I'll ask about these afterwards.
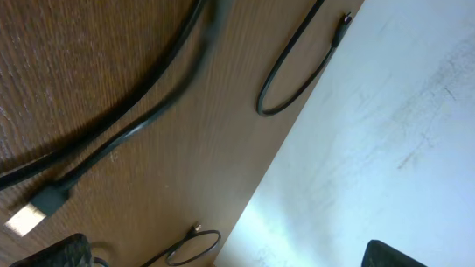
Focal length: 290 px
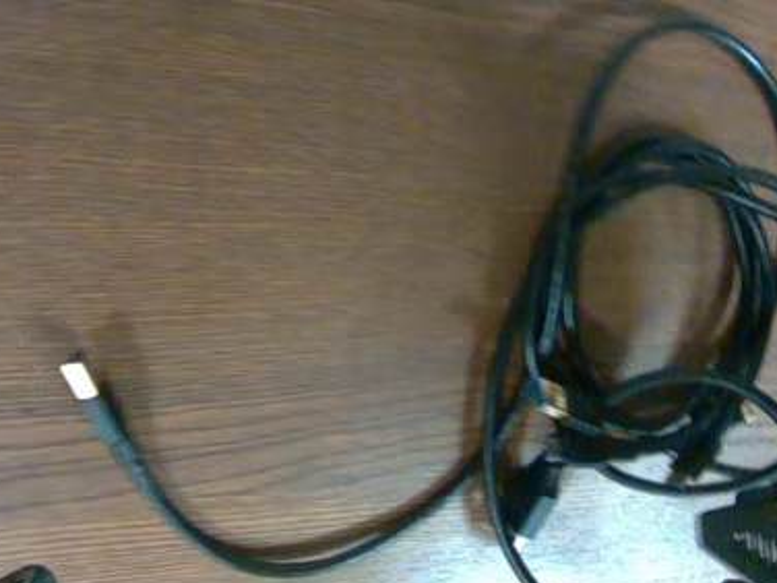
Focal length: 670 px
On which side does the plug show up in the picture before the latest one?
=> Left
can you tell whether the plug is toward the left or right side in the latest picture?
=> Right
